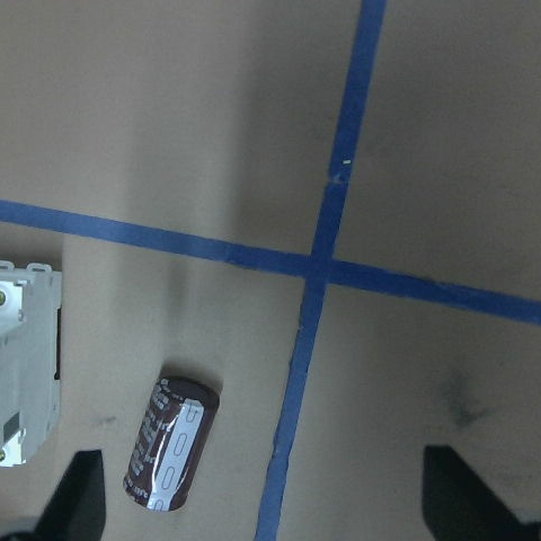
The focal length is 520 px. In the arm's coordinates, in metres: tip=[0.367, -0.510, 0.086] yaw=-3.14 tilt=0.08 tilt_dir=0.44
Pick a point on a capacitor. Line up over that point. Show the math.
Capacitor: at (182, 410)
Where the gripper would land: (258, 369)
Gap right in the image ≈ -0.033 m
Gap up in the image ≈ -0.010 m
Image right, in the arm's axes = (cos(yaw), sin(yaw)) = (cos(-3.14), sin(-3.14)) = (-1.000, -0.002)
Image up, in the arm's axes = (-sin(yaw), cos(yaw)) = (0.002, -1.000)
Move = gap right × image right + gap up × image up = -0.033 × (-1.000, -0.002) + (-0.010) × (0.002, -1.000) = (0.033, 0.010) m
New position = tip + move = (0.367, -0.510) + (0.033, 0.010) = (0.400, -0.500) m
Length of the move = √(0.033² + 0.010²) = 0.034 m
Already lined up (within 0.02 m)? 0.034 ≥ 0.02, so no
